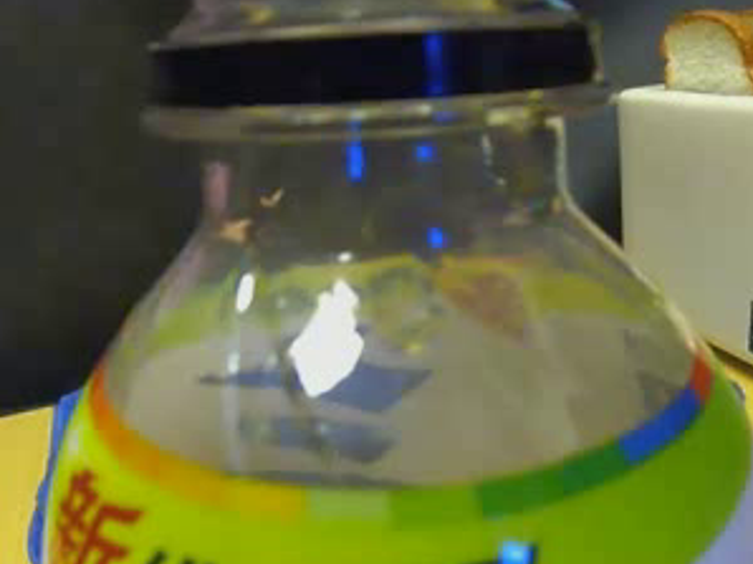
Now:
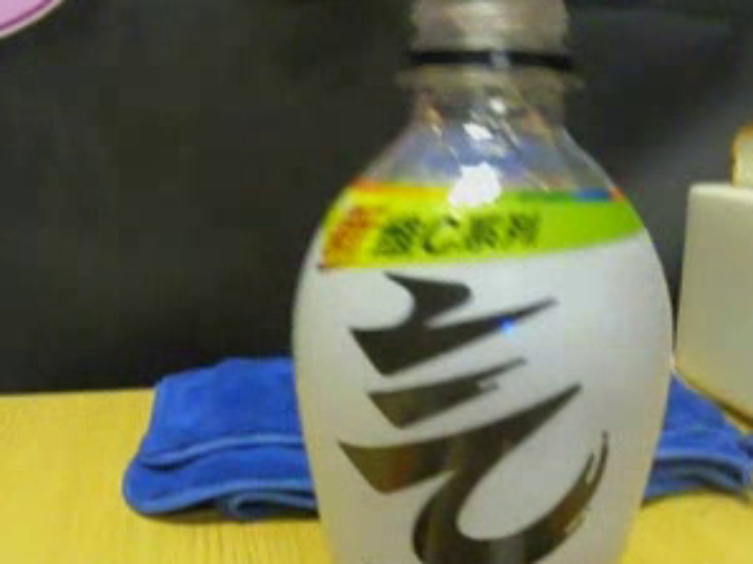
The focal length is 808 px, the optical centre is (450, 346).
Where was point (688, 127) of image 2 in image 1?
[607, 24]
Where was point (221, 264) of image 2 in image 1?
[110, 250]
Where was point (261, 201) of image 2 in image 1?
[140, 175]
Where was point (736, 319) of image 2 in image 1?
[694, 244]
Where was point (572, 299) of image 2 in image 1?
moved
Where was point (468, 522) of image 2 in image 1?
moved
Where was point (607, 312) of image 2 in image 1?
moved
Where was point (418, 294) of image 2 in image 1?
moved
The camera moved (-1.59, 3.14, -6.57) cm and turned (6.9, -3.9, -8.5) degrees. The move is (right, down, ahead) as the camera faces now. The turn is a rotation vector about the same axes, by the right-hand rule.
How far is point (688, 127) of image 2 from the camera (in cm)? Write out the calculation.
Match in image 1: (607, 24)
Lens distortion: too large to triangulate
Depth: about 73.9 cm
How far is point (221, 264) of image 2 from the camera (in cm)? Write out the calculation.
Match in image 1: (110, 250)
Lens distortion: too large to triangulate
Depth: about 69.9 cm
